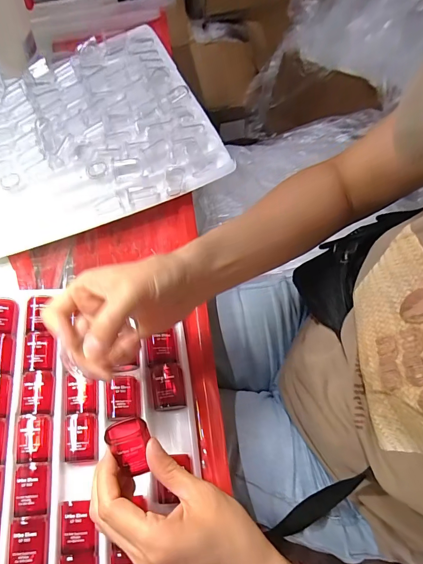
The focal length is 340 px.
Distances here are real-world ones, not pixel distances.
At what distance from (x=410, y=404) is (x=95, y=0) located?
72.3cm

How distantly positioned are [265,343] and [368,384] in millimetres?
169

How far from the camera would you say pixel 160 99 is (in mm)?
497

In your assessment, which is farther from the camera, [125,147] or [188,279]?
[125,147]

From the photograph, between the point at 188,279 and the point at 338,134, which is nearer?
the point at 188,279

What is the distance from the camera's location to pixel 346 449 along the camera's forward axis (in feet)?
1.026

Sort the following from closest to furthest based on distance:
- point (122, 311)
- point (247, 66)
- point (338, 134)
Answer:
point (122, 311)
point (338, 134)
point (247, 66)

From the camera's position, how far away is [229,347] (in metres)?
0.435

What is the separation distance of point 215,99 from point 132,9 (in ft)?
1.929

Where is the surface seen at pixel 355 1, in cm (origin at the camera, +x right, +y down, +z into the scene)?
(30.4, -61.4, 103.7)

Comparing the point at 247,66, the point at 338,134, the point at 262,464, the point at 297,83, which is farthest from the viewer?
the point at 247,66

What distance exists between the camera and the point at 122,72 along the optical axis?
20.49 inches

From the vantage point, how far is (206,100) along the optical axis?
46.88 inches

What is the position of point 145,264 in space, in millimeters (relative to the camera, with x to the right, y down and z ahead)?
(-50, -8, 244)

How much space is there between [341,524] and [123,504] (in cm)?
25.9

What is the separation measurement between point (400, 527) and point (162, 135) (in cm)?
48.5

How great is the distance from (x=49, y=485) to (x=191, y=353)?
0.610ft

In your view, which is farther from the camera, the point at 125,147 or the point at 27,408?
the point at 125,147

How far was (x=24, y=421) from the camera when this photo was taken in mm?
268

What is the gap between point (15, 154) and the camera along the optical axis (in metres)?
0.443

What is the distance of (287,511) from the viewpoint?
33.9cm

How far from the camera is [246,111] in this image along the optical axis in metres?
1.226

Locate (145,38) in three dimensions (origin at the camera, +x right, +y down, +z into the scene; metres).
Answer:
(-0.107, -0.325, 0.558)
